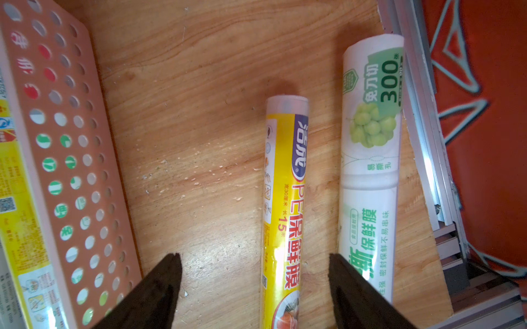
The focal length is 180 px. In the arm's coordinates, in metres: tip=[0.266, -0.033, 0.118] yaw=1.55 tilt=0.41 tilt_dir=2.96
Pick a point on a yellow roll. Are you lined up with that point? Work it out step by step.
Yellow roll: at (282, 199)
Spot straight below the gripper: (252, 204)
Offset right in the image ≈ 0.025 m
Offset up in the image ≈ 0.015 m
Image right, in the arm's axes = (cos(yaw), sin(yaw)) = (cos(1.55), sin(1.55)) = (0.021, 1.000)
Image up, in the arm's axes = (-sin(yaw), cos(yaw)) = (-1.000, 0.021)
Move = offset right · image right + offset up · image up = 0.025 · (0.021, 1.000) + 0.015 · (-1.000, 0.021) = (-0.014, 0.025) m
New position = tip + move = (0.266, -0.033) + (-0.014, 0.025) = (0.252, -0.008) m
Distance to move = √((-0.014)² + 0.025²) = 0.029 m
Lined up (within 0.02 m)? 0.029 ≥ 0.02, so no
